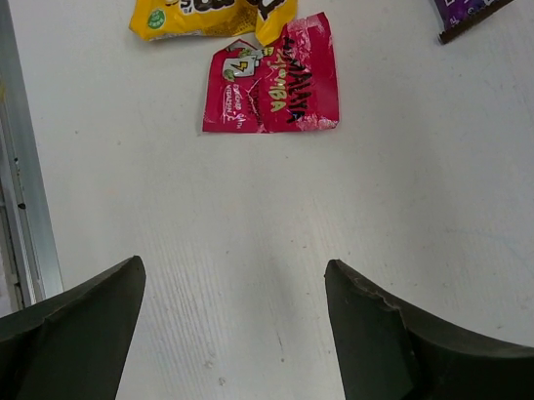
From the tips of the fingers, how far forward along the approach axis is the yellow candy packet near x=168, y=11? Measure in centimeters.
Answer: Ignoring sideways offset, the yellow candy packet near x=168, y=11 is ahead of the fingertips along the gripper's pointing direction by 22.5 centimeters.
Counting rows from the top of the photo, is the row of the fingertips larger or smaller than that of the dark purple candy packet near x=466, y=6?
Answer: The row number is larger for the fingertips.
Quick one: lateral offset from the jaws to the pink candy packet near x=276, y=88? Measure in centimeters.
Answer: The arm's lateral step to align the jaws with the pink candy packet near x=276, y=88 is 2.5 centimeters right.
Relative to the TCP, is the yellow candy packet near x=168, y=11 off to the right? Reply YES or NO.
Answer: NO.
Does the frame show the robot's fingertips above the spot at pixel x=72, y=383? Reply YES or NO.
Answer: YES.
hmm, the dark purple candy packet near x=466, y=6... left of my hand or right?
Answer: For alignment with the dark purple candy packet near x=466, y=6, the direction of travel is right.
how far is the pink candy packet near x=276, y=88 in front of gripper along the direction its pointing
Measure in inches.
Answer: Looking down the gripper's axis, the fingertips are behind the pink candy packet near x=276, y=88 by 7.2 inches.
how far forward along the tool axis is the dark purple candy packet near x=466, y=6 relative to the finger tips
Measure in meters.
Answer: Along the tool axis, the dark purple candy packet near x=466, y=6 sits beyond the tool tip by 0.217 meters.
